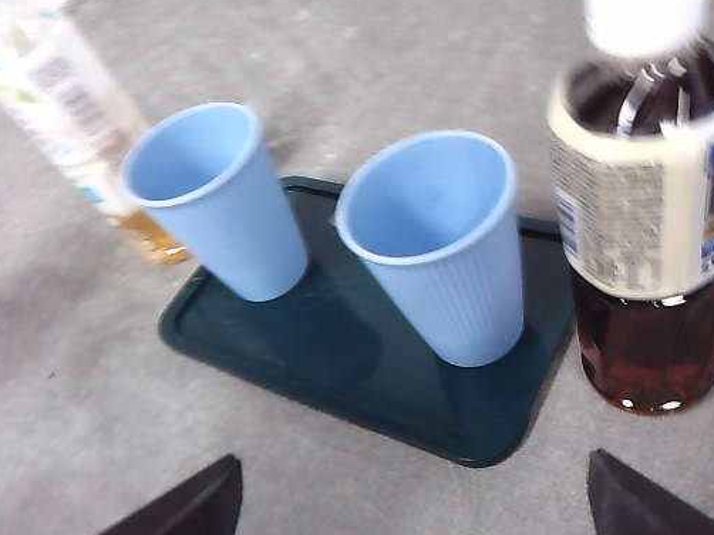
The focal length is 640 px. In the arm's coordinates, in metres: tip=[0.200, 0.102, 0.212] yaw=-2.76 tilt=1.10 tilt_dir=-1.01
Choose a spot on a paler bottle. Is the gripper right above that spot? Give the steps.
Paler bottle: pixel (67, 114)
Where the gripper would land: below the picture
Gap right in the picture ≈ -0.219 m
Gap up in the picture ≈ 0.270 m
Picture right, in the arm's axes = (cos(yaw), sin(yaw)) = (cos(-2.76), sin(-2.76)) = (-0.928, -0.372)
Picture up, in the arm's axes = (-sin(yaw), cos(yaw)) = (0.372, -0.928)
Move = gap right × picture right + gap up × picture up = -0.219 × (-0.928, -0.372) + 0.270 × (0.372, -0.928) = (0.304, -0.169) m
Goal = tip + move = (0.200, 0.102) + (0.304, -0.169) = (0.504, -0.067) m
Distance to move = √(0.304² + (-0.169)²) = 0.348 m
Lined up (within 0.02 m)? 0.348 ≥ 0.02, so no
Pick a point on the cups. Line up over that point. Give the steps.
Cups: pixel (219, 202)
Where the gripper would land: below the picture
Gap right in the picture ≈ -0.134 m
Gap up in the picture ≈ 0.212 m
Picture right, in the arm's axes = (cos(yaw), sin(yaw)) = (cos(-2.76), sin(-2.76)) = (-0.928, -0.372)
Picture up, in the arm's axes = (-sin(yaw), cos(yaw)) = (0.372, -0.928)
Move = gap right × picture right + gap up × picture up = -0.134 × (-0.928, -0.372) + 0.212 × (0.372, -0.928) = (0.203, -0.147) m
Goal = tip + move = (0.200, 0.102) + (0.203, -0.147) = (0.403, -0.045) m
Distance to move = √(0.203² + (-0.147)²) = 0.251 m
Lined up before the move (within 0.02 m)? 0.251 ≥ 0.02, so no
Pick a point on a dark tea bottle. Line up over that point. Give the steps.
Dark tea bottle: pixel (643, 222)
Where the gripper would land: below the picture
Gap right in the picture ≈ 0.062 m
Gap up in the picture ≈ 0.103 m
Picture right, in the arm's axes = (cos(yaw), sin(yaw)) = (cos(-2.76), sin(-2.76)) = (-0.928, -0.372)
Picture up, in the arm's axes = (-sin(yaw), cos(yaw)) = (0.372, -0.928)
Move = gap right × picture right + gap up × picture up = 0.062 × (-0.928, -0.372) + 0.103 × (0.372, -0.928) = (-0.019, -0.119) m
Goal = tip + move = (0.200, 0.102) + (-0.019, -0.119) = (0.181, -0.017) m
Distance to move = √((-0.019)² + (-0.119)²) = 0.121 m
Lined up before the move (within 0.02 m)? 0.121 ≥ 0.02, so no
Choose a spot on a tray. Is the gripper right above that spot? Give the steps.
Tray: pixel (361, 350)
Where the gripper would land: below the picture
Gap right in the picture ≈ -0.090 m
Gap up in the picture ≈ 0.173 m
Picture right, in the arm's axes = (cos(yaw), sin(yaw)) = (cos(-2.76), sin(-2.76)) = (-0.928, -0.372)
Picture up, in the arm's axes = (-sin(yaw), cos(yaw)) = (0.372, -0.928)
Move = gap right × picture right + gap up × picture up = -0.090 × (-0.928, -0.372) + 0.173 × (0.372, -0.928) = (0.148, -0.127) m
Goal = tip + move = (0.200, 0.102) + (0.148, -0.127) = (0.348, -0.025) m
Distance to move = √(0.148² + (-0.127)²) = 0.195 m
Lined up (within 0.02 m)? 0.195 ≥ 0.02, so no
